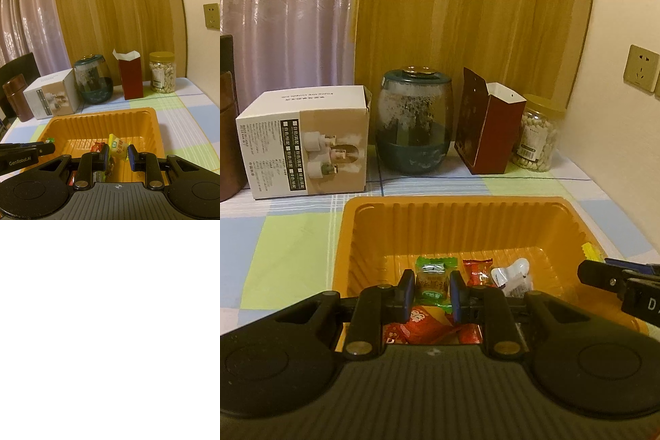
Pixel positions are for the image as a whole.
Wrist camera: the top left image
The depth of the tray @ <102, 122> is 29.4cm.
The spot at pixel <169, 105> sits 36.3cm from the camera.
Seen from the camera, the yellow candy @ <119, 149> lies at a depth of 13.8cm.
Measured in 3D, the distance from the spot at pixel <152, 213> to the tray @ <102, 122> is 26.2cm.
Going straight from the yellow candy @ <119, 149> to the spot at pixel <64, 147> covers 22.9cm.
